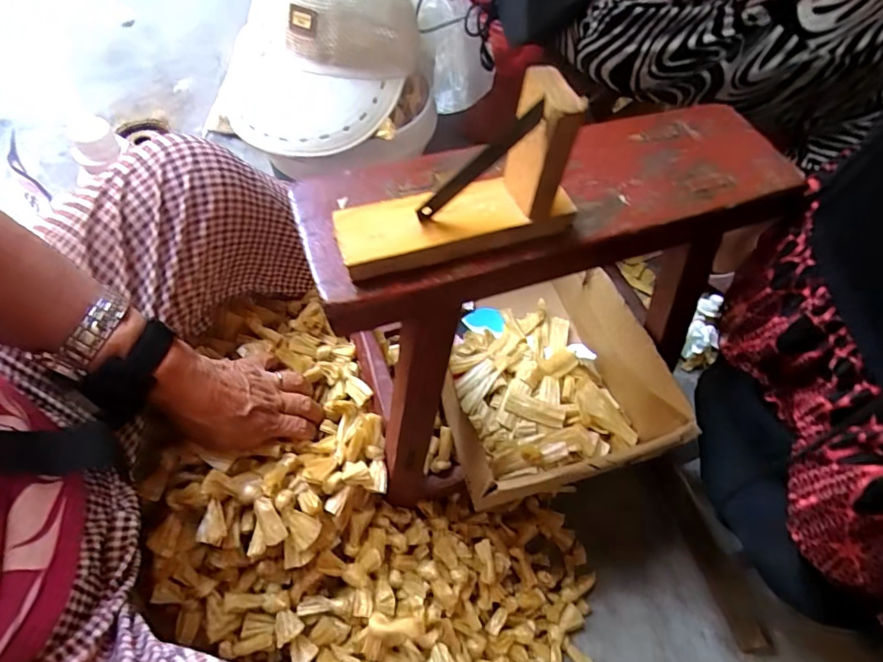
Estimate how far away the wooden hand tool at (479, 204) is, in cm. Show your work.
Edge pixels: (351, 279), (586, 104)
Real span parallel to the image plane ≈ 17.5 cm
Apparent span = √((586 - 351)² + (279 - 104)²) = 293 px
Focal length ≈ 480 px
Distance = focal length · real span / apparent span = 480 · 17.5 / 293 = 28.7 cm
